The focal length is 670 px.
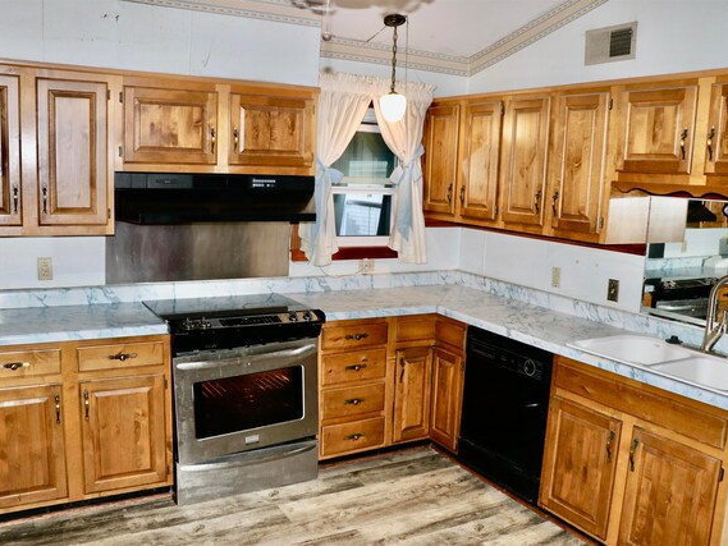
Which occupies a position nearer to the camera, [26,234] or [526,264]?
[26,234]

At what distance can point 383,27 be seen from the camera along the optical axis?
406cm

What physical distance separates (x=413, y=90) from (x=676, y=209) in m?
1.84

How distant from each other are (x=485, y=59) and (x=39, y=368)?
10.9 ft

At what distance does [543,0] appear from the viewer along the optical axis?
3.76 m

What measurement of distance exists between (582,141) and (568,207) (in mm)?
352

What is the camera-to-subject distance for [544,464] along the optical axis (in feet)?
11.2

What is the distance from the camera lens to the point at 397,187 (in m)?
4.53

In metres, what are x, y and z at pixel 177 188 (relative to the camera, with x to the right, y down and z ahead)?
(-0.99, -0.45, 3.54)

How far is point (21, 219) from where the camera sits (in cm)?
326

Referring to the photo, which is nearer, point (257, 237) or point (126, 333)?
point (126, 333)

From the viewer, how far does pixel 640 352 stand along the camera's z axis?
11.2 feet

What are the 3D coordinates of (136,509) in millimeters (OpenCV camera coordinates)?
(-1156, 1202, 3401)

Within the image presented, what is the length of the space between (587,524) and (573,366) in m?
0.76

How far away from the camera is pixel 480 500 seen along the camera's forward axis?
3.63 m

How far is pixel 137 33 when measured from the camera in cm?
343

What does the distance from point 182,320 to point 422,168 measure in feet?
6.62

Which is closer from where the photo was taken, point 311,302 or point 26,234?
point 26,234

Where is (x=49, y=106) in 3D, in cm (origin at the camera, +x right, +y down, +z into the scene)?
(-153, -81, 325)

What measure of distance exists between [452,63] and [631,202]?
1.76 metres

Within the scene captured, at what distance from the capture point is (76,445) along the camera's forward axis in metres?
3.25
